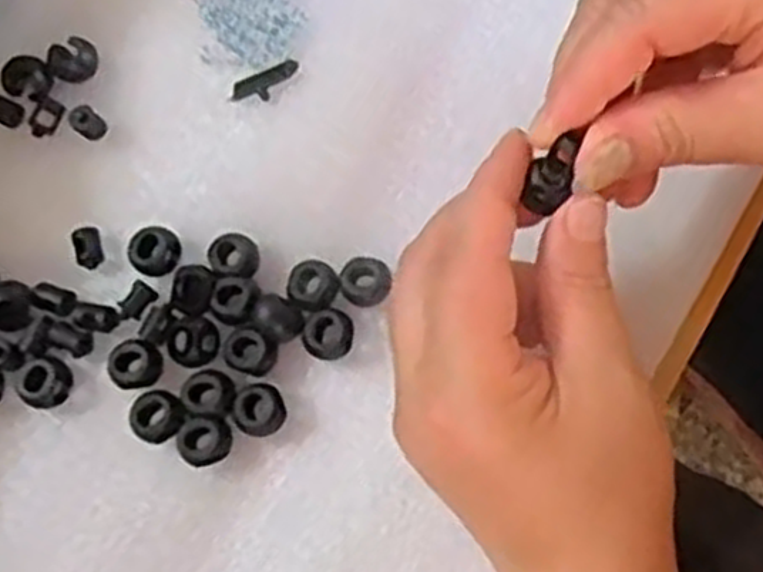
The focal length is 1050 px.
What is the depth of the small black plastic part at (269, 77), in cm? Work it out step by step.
Edges: (230, 99), (298, 69)
Real span ≈ 2.8 cm
Span in the image = √((298 − 230)² + (99 − 69)²) = 74 px
Depth = focal length × real span ÷ span in the image = 1050 × 2.8 ÷ 74 = 39.7 cm
